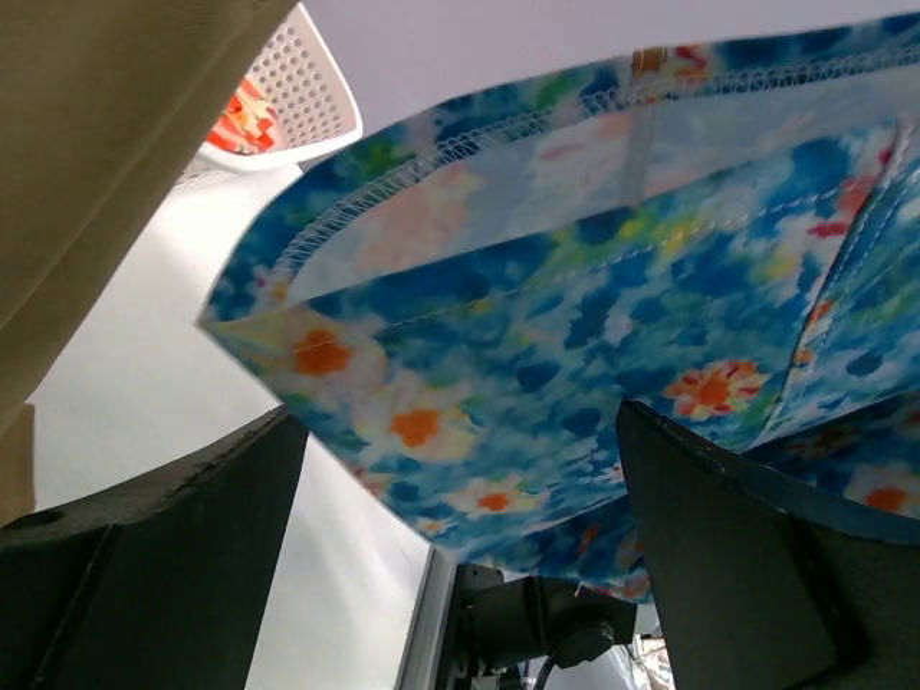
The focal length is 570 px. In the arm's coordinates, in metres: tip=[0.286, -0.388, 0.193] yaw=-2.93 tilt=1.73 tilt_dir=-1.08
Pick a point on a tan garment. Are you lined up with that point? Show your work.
Tan garment: at (117, 86)
Where the gripper would land if lowered vertically: (12, 611)
Error right in the image ≈ -0.101 m, ignoring height (the point only appears right of the landing spot because of the viewpoint)
Error up in the image ≈ 0.006 m
Image right, in the arm's axes = (cos(yaw), sin(yaw)) = (cos(-2.93), sin(-2.93)) = (-0.978, -0.210)
Image up, in the arm's axes = (-sin(yaw), cos(yaw)) = (0.210, -0.978)
Move = error right × image right + error up × image up = -0.101 × (-0.978, -0.210) + 0.006 × (0.210, -0.978) = (0.100, 0.015) m
Target = tip + move = (0.286, -0.388) + (0.100, 0.015) = (0.386, -0.373) m
Distance to move = √(0.100² + 0.015²) = 0.101 m
Lined up (within 0.02 m)? 0.101 ≥ 0.02, so no
